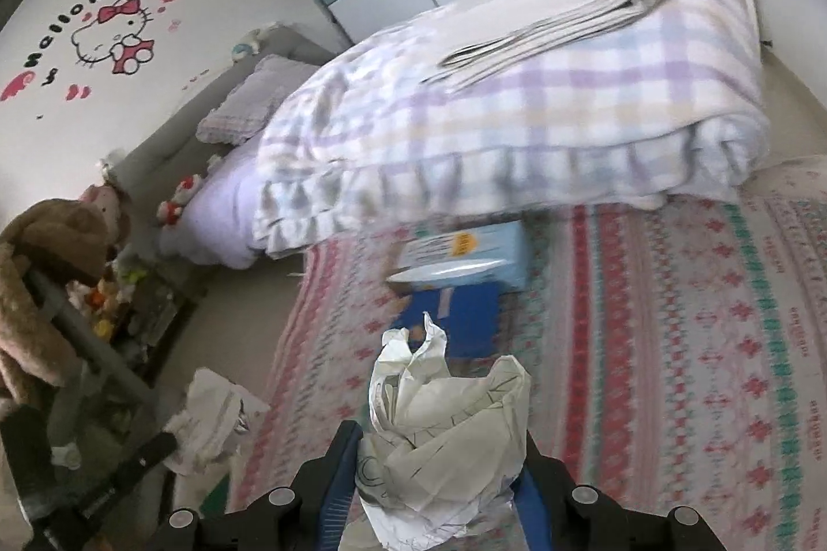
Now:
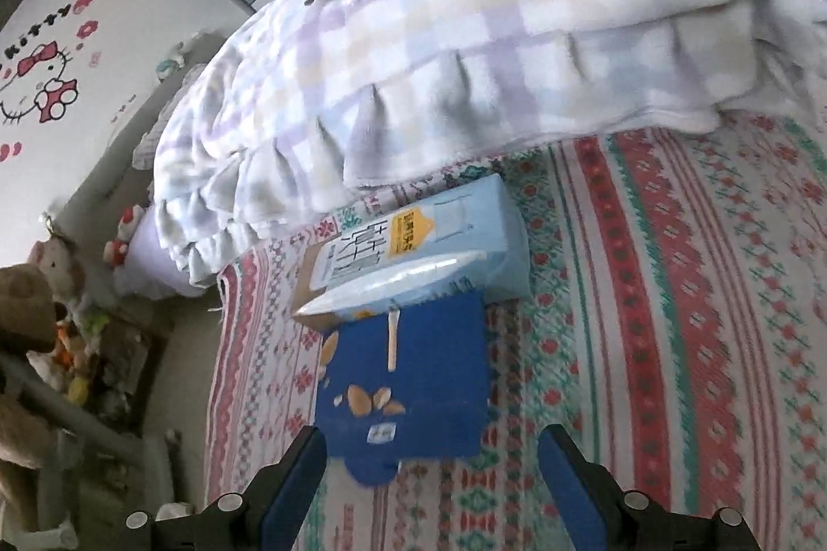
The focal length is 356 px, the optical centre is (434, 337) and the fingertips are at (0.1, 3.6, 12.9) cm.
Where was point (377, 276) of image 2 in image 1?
[441, 265]
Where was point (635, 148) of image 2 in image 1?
[607, 214]
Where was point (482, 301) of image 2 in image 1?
[499, 289]
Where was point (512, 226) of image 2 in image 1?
[523, 251]
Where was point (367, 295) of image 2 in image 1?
[433, 276]
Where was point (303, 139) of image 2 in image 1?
[403, 173]
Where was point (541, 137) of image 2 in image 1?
[549, 202]
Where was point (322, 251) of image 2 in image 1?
[406, 246]
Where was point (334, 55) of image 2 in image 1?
[434, 124]
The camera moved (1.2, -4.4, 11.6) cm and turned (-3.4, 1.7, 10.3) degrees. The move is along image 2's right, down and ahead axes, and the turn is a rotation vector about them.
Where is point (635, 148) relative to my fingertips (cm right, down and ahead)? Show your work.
Same point in image 1: (607, 214)
Lens distortion: too large to triangulate
Estimated depth ≈ 14.9 cm
Right of the camera ≈ 10.8 cm
Down from the camera ≈ -10.2 cm
From the fingertips = (right, down, depth) - fingertips = (10.8, -10.2, 14.9) - (0.1, 3.6, 12.9) = (10.7, -13.8, 2.0) cm
Between the fingers? no
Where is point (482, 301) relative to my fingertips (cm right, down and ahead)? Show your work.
Same point in image 1: (499, 289)
Lens distortion: small
Without the rotation = (499, 289) rotated by (3.4, -1.7, -10.3) degrees = (477, 258)
Shift in y = 258 - 301 = -43 px
Pixels from centre = 258 - 337 = -79 px
Depth = (focal length · move down - pixels from centre · move ahead) / shift = (356 · (-4.4) - (-79) · 11.6) / (-43) = (-1566.4 - (-916.4)) / (-43) = -650 / (-43) = 15.1 cm
Right of the camera = (x - centre x) · depth / focal length = (482 - 434) · 15.1 / 356 = 2.0 cm
Down from the camera = (y - centre y) · depth / focal length = (301 - 337) · 15.1 / 356 = -1.5 cm
From the fingertips = (right, down, depth) - fingertips = (2.0, -1.5, 15.1) - (0.1, 3.6, 12.9) = (1.9, -5.1, 2.2) cm
Between the fingers? no
